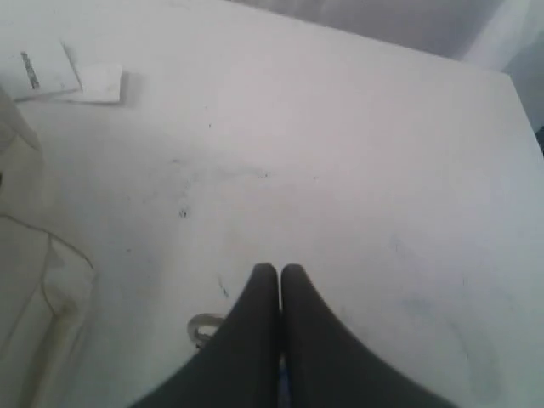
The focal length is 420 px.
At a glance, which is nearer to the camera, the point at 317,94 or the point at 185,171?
the point at 185,171

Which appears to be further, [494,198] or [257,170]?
[494,198]

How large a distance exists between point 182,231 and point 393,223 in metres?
0.185

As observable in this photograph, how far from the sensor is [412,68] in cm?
52.7

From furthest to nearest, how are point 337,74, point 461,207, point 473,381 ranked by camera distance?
1. point 337,74
2. point 461,207
3. point 473,381

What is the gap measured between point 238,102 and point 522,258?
30.2 cm

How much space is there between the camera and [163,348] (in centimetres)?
26.3

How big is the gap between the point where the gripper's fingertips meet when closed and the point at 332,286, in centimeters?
20.9

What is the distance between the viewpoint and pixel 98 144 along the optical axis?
336 mm

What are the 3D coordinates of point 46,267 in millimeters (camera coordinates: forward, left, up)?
(231, 123, -44)

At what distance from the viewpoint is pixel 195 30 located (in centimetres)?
45.5

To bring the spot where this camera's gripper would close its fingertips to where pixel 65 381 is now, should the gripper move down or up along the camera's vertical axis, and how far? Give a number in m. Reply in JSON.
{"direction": "down", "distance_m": 0.072}

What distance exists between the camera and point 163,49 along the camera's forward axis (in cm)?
42.3

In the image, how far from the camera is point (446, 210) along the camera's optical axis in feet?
1.309

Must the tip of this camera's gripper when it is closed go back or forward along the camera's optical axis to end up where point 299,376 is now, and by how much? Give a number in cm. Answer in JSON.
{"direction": "back", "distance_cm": 5.2}

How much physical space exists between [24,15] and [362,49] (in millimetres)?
366

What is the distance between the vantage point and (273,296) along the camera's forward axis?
0.097m

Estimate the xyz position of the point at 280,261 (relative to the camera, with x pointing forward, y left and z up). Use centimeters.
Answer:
(32.0, -0.7, -5.8)

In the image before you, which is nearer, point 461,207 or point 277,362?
point 277,362

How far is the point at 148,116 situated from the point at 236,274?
6.43 inches

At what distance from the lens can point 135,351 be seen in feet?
0.843

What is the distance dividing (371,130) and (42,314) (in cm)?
33.5

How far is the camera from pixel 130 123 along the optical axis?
35.7 centimetres

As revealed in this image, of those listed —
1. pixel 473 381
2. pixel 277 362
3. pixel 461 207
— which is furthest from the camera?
pixel 461 207

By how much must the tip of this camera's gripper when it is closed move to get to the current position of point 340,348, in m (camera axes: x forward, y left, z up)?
(-0.045, -0.011, 0.005)

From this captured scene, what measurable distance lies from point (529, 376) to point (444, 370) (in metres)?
0.074

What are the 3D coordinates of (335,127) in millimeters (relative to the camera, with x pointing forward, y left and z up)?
(426, -65, 60)
